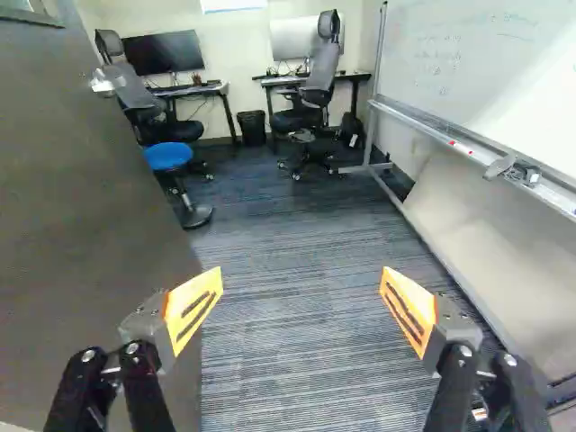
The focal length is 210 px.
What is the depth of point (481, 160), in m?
0.778
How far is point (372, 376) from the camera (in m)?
0.840
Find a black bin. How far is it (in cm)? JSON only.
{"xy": [250, 121], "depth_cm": 276.7}
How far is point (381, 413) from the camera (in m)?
0.757
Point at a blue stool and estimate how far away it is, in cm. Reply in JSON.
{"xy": [168, 159], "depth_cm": 131.1}
